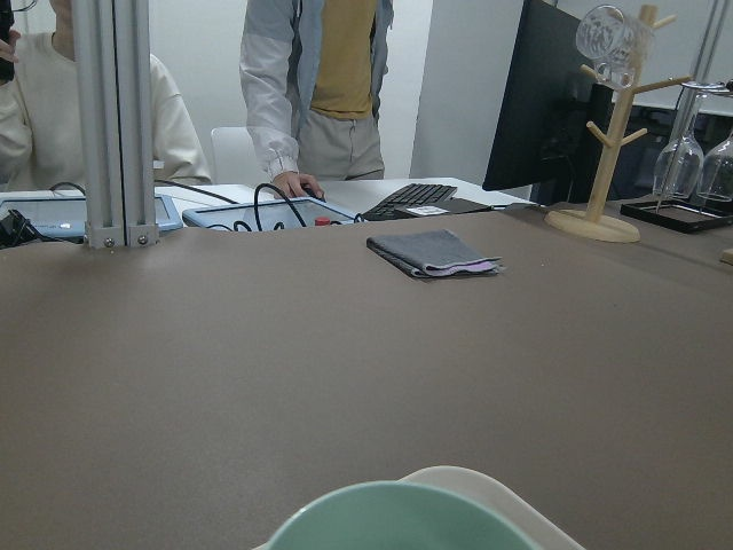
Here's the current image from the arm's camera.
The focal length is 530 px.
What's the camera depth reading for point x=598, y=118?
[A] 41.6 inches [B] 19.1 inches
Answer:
[A] 41.6 inches
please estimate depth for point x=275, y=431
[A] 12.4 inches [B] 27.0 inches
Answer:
[A] 12.4 inches
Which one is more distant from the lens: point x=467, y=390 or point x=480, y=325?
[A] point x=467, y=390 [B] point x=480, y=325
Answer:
[B] point x=480, y=325
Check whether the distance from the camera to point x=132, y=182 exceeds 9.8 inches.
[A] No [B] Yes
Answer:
[B] Yes
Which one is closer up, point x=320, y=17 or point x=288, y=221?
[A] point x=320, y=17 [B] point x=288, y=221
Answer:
[B] point x=288, y=221
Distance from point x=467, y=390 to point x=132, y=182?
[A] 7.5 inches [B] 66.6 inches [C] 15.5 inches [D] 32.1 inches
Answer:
[C] 15.5 inches
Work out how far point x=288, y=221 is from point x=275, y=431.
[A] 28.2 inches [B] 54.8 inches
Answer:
[A] 28.2 inches
